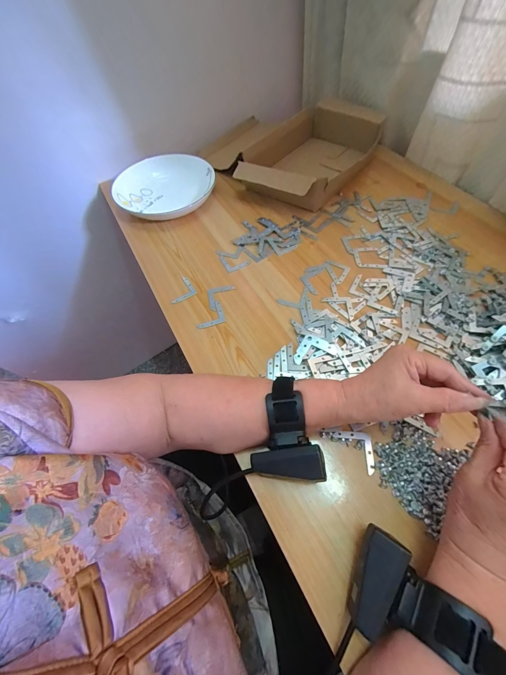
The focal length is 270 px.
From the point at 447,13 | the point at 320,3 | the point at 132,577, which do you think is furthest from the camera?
the point at 320,3

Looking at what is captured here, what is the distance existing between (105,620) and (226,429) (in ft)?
0.498

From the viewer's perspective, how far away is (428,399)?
0.736 feet

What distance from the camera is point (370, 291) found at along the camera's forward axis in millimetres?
413

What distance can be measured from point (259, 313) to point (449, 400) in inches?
9.83

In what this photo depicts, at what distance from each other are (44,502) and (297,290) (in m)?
0.369

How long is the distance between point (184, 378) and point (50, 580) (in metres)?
0.183

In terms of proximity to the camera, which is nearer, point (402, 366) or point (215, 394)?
point (402, 366)

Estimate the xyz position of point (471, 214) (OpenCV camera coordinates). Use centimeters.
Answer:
(40.8, -23.0, 50.4)

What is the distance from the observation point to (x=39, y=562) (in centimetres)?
13.1

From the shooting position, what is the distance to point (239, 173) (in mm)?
534

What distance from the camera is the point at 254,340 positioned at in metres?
0.381

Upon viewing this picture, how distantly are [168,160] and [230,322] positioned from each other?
454 mm

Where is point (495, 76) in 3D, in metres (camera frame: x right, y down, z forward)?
(0.389, -0.420, 0.436)

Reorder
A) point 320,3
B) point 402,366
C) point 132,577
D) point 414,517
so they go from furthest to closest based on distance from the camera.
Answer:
1. point 320,3
2. point 414,517
3. point 402,366
4. point 132,577

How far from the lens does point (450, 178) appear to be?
57.1 cm

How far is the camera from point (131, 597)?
0.150m

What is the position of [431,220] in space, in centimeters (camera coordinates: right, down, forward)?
(33.0, -21.6, 50.1)

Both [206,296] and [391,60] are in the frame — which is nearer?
[206,296]

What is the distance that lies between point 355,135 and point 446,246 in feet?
1.361

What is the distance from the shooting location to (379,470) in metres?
0.286

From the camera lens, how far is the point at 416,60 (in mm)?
557

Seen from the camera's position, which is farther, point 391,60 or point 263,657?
point 391,60
